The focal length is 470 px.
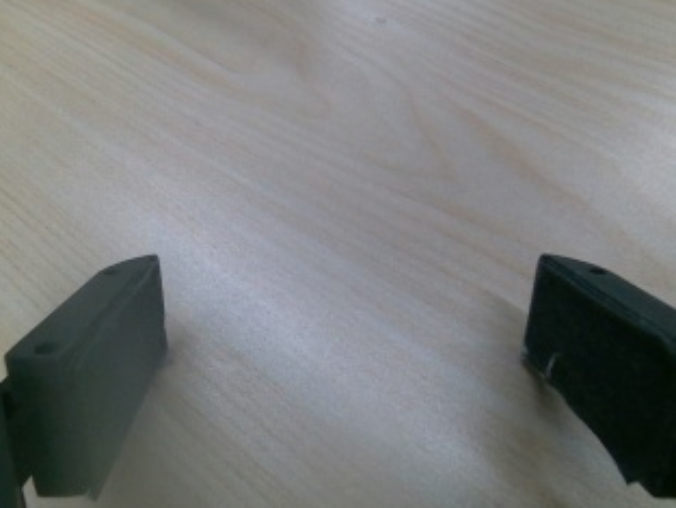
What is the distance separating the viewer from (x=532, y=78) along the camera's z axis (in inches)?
5.83

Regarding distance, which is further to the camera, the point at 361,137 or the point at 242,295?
the point at 361,137

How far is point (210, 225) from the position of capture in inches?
4.57

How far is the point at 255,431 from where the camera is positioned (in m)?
0.094

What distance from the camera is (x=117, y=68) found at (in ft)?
0.464

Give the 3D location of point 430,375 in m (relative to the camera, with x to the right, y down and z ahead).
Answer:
(0.020, 0.026, 0.102)

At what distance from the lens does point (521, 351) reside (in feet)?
0.346

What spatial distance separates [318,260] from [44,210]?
0.236ft

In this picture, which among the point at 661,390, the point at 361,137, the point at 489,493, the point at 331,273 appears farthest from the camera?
the point at 361,137

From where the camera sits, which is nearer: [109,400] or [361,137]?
[109,400]

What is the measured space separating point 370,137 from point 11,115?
4.13 inches

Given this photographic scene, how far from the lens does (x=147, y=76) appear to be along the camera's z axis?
0.140 m

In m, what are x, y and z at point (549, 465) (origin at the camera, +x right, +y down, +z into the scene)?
(0.041, 0.041, 0.094)

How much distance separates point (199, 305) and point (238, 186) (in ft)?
0.112

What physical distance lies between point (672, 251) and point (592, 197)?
0.072 ft

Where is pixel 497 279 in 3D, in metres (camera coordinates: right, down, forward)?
(0.037, 0.006, 0.114)

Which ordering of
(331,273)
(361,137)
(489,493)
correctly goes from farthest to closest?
(361,137) > (331,273) > (489,493)

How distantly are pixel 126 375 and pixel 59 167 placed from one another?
79 millimetres

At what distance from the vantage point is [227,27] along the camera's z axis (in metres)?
0.153

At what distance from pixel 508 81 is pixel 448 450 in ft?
0.361

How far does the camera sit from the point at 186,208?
0.118 metres

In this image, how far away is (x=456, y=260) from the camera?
116mm

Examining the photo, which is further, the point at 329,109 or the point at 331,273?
the point at 329,109
